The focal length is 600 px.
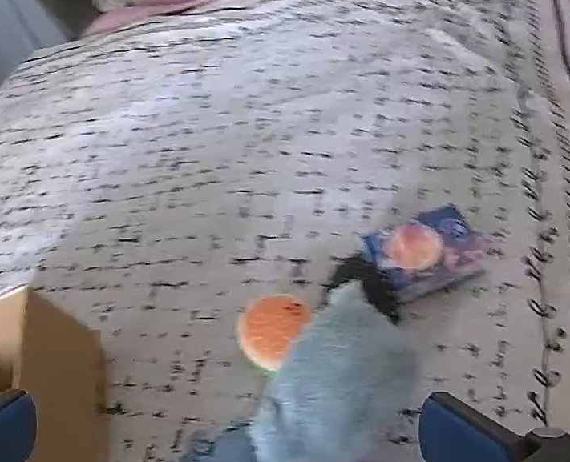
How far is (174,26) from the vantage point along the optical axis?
0.72 metres

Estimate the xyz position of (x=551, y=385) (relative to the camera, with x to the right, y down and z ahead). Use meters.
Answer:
(0.160, 0.089, 0.322)

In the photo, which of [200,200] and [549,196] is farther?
[200,200]

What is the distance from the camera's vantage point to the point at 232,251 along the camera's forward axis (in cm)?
44.9

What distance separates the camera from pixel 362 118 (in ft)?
1.64

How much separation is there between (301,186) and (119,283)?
165 mm

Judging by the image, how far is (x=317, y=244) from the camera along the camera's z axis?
0.43 meters

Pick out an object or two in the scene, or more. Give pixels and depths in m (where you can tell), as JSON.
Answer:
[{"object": "fuzzy blue-grey toy", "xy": [329, 387], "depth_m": 0.280}, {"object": "orange-and-green sponge", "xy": [272, 331]}, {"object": "blue packet", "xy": [429, 251], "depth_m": 0.378}]

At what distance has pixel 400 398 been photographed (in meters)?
0.28

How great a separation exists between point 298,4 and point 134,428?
0.51m

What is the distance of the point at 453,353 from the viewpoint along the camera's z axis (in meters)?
0.35

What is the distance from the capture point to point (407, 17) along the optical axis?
23.36 inches

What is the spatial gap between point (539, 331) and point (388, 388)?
126mm

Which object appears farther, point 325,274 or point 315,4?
point 315,4

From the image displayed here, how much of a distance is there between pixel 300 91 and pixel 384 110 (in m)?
0.10

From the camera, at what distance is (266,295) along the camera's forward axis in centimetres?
41.4

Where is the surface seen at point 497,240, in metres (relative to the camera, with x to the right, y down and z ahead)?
(0.145, 0.006, 0.391)
